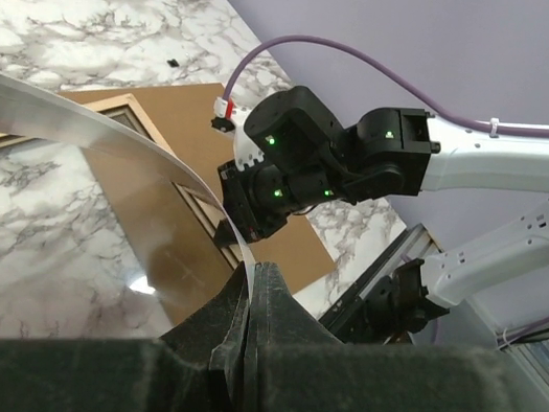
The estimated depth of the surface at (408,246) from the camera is 84 cm.
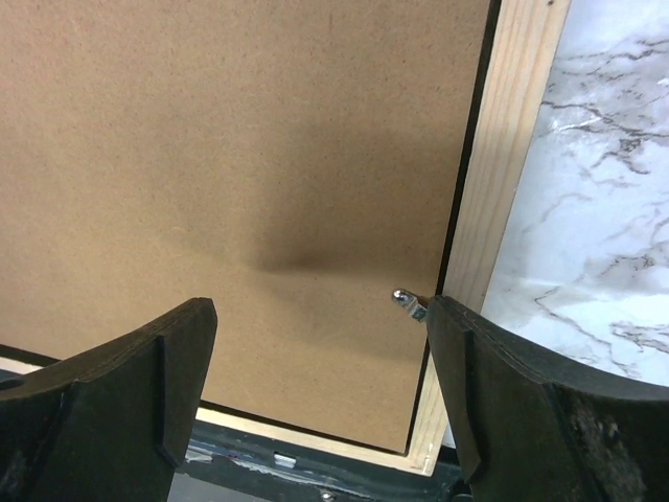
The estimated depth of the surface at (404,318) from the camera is 17 cm.
